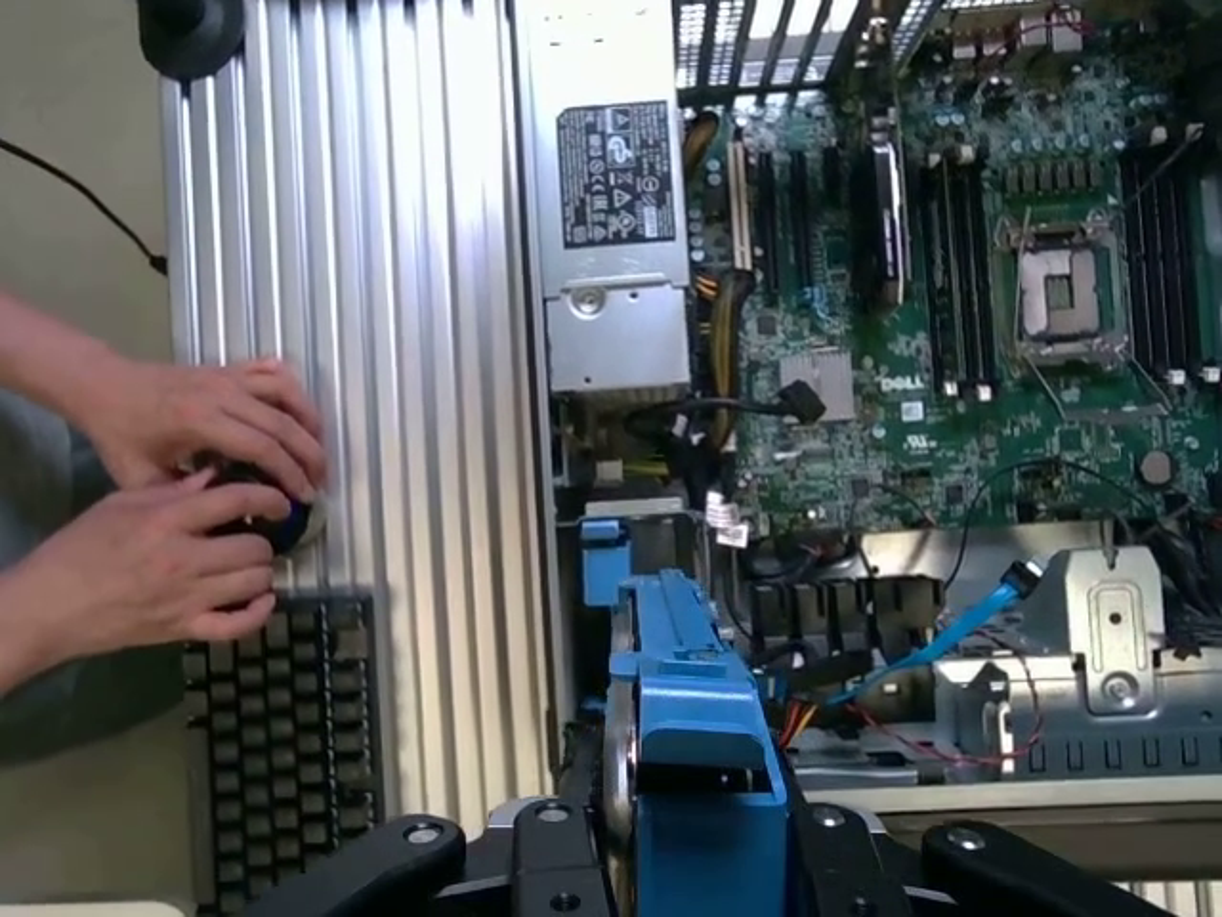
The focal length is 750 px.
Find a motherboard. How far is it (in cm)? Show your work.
Pixel: (1045, 329)
Edges: (921, 61), (1009, 521)
Size in pixels = √((1009 − 921)² + (521 − 61)²) = 468 px
True size ≈ 29.9 cm
Distance from the camera = focal length × true size / size in pixels = 750 × 29.9 / 468 = 47.9 cm
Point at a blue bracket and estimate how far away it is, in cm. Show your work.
Pixel: (604, 535)
Edges: (604, 519), (608, 607)
Size in pixels = √((608 − 604)² + (607 − 519)²) = 88 px
True size ≈ 4.1 cm
Distance from the camera = focal length × true size / size in pixels = 750 × 4.1 / 88 = 34.9 cm
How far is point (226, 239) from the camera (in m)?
0.528
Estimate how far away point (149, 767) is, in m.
1.108
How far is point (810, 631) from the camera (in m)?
0.403
